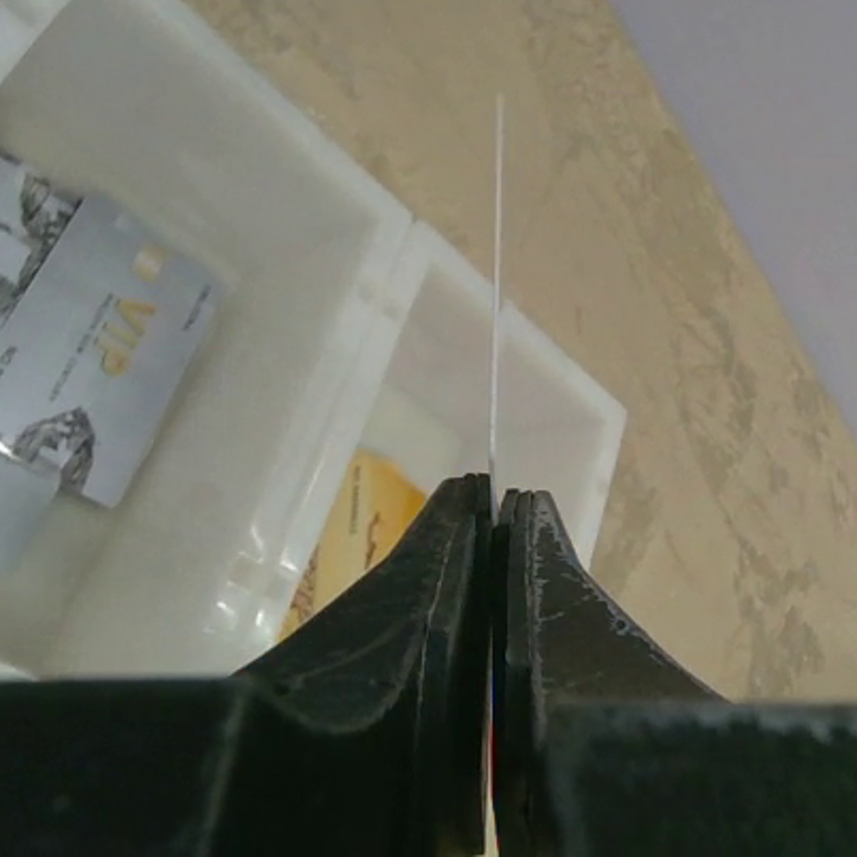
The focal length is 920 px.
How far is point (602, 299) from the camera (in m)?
0.502
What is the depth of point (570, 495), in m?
0.342
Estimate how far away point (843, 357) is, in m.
0.683
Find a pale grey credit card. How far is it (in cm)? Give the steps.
Location: (67, 393)
Opposite edges: (31, 464), (156, 244)
Apparent size = √((156 - 31)² + (464 - 244)²) = 253 px
Physical size ≈ 8.0 cm
Distance = focal length × physical size / apparent size = 920 × 8.0 / 253 = 29.1 cm
